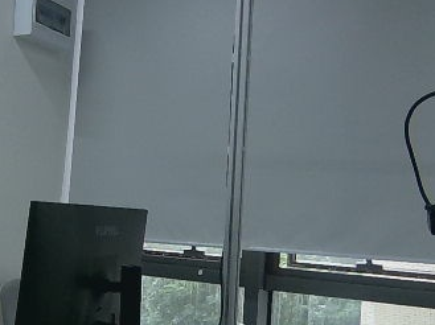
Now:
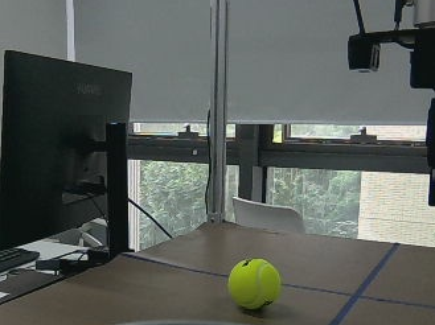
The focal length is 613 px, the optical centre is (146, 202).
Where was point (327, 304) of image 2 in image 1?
out of view
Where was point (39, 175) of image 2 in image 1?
[53, 318]
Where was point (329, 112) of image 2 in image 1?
[336, 243]
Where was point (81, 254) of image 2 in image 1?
out of view
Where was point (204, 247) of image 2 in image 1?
out of view
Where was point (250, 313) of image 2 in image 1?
out of view
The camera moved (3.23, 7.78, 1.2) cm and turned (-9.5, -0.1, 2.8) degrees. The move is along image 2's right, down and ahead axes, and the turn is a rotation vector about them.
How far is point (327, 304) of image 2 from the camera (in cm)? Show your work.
Match in image 1: out of view, so can't triangulate
Estimated depth ≈ 83.3 cm
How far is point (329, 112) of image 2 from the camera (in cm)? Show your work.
Match in image 1: (336, 243)
Lens distortion: small
Corrected for the turn = (336, 243) rotated by (9.5, 0.1, -2.8) degrees = (337, 132)
Shift in y = 132 − 112 = 20 px
Pixels from centre = 132 − 202 = -70 px
Depth = (focal length × move down − pixels from centre × move ahead) / shift = (613 × 7.78 − (-70) × 1.2) / 20 = (4769.14 − (-84)) / 20 = 4853.14 / 20 = 242.7 cm
